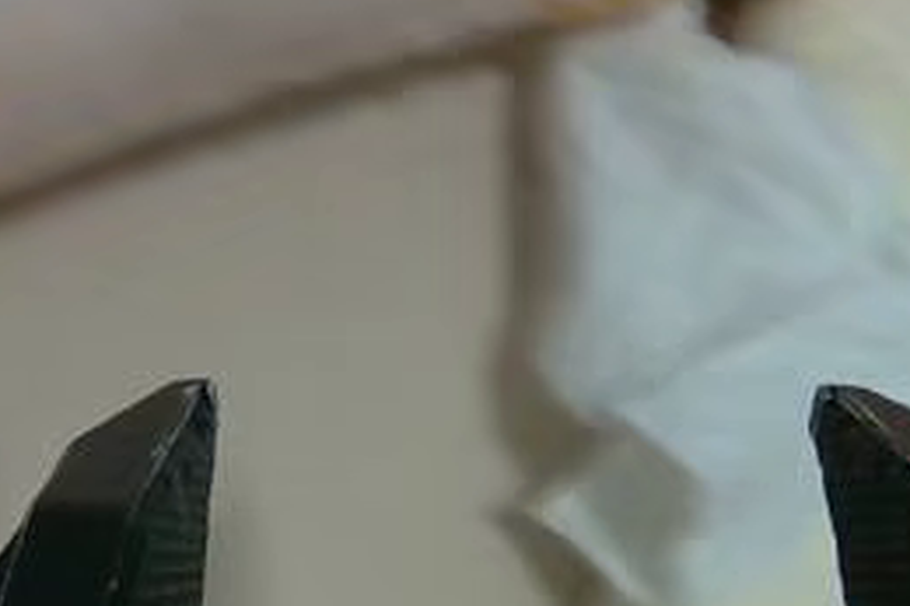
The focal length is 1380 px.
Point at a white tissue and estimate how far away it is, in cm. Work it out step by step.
Location: (740, 267)
Opposite edges: (553, 390), (868, 157)
Size in pixels = √((868 - 553)² + (390 - 157)²) = 392 px
Actual size ≈ 9.2 cm
Distance = focal length · actual size / size in pixels = 1380 · 9.2 / 392 = 32.4 cm
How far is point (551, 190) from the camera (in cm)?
33.0
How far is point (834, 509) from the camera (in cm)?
11.6
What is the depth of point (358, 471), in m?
0.32
